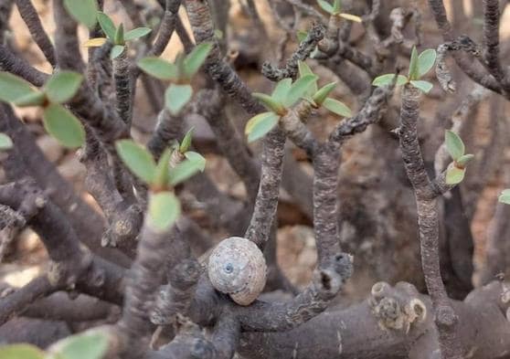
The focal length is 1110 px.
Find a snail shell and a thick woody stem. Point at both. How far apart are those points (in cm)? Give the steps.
Snail shell: at (238, 269), depth ≈ 35.1 cm
Thick woody stem: at (268, 188), depth ≈ 35.1 cm
Difference across the image ≈ 2.7 cm
Depth difference = 35.1 - 35.1 = 0.0 cm
Straight-line distance = √(difference across the image² + depth difference²) = √(2.7² + 0.0²) = 2.7 cm
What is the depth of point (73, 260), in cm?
36.1
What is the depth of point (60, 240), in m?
0.351
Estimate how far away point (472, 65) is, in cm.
43.4
